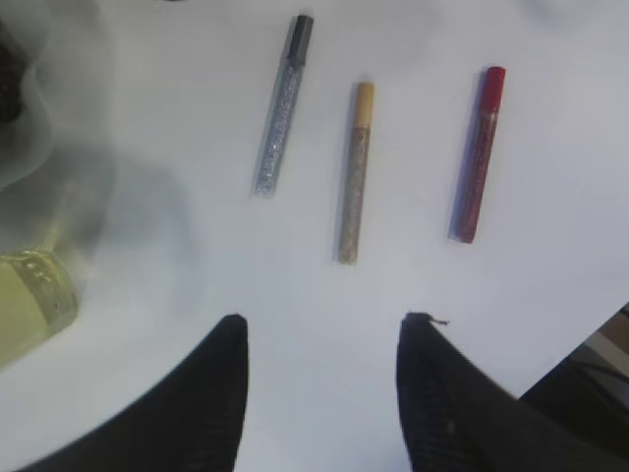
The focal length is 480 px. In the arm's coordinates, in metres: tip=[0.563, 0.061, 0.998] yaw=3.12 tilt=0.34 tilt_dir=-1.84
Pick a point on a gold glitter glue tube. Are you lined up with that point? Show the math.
Gold glitter glue tube: pixel (359, 147)
Going straight down, the gripper lands at: (292, 250)
Offset right in the picture ~ 0.046 m
Offset up in the picture ~ 0.075 m
Picture right, in the arm's axes = (cos(yaw), sin(yaw)) = (cos(3.12), sin(3.12)) = (-1.000, 0.022)
Picture up, in the arm's axes = (-sin(yaw), cos(yaw)) = (-0.022, -1.000)
Move = offset right * picture right + offset up * picture up = 0.046 * (-1.000, 0.022) + 0.075 * (-0.022, -1.000) = (-0.048, -0.074) m
New position = tip + move = (0.563, 0.061) + (-0.048, -0.074) = (0.515, -0.013) m
Distance to move = sqrt((-0.048)**2 + (-0.074)**2) = 0.088 m
Lined up (within 0.02 m)? 0.088 >= 0.02, so no
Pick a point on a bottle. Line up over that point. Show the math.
Bottle: pixel (37, 297)
Going straight down, the gripper lands at: (292, 250)
Offset right in the picture ~ -0.152 m
Offset up in the picture ~ -0.022 m
Picture right, in the arm's axes = (cos(yaw), sin(yaw)) = (cos(3.12), sin(3.12)) = (-1.000, 0.022)
Picture up, in the arm's axes = (-sin(yaw), cos(yaw)) = (-0.022, -1.000)
Move = offset right * picture right + offset up * picture up = -0.152 * (-1.000, 0.022) + (-0.022) * (-0.022, -1.000) = (0.152, 0.019) m
New position = tip + move = (0.563, 0.061) + (0.152, 0.019) = (0.715, 0.080) m
Distance to move = sqrt(0.152**2 + 0.019**2) = 0.153 m
Lined up to begin with (within 0.02 m)? 0.153 >= 0.02, so no
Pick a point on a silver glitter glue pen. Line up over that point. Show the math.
Silver glitter glue pen: pixel (291, 68)
Going straight down, the gripper lands at: (292, 250)
Offset right in the picture ~ -0.002 m
Offset up in the picture ~ 0.128 m
Picture right, in the arm's axes = (cos(yaw), sin(yaw)) = (cos(3.12), sin(3.12)) = (-1.000, 0.022)
Picture up, in the arm's axes = (-sin(yaw), cos(yaw)) = (-0.022, -1.000)
Move = offset right * picture right + offset up * picture up = -0.002 * (-1.000, 0.022) + 0.128 * (-0.022, -1.000) = (-0.001, -0.128) m
New position = tip + move = (0.563, 0.061) + (-0.001, -0.128) = (0.562, -0.067) m
Distance to move = sqrt((-0.001)**2 + (-0.128)**2) = 0.128 m
Lined up to begin with (within 0.02 m)? 0.128 >= 0.02, so no
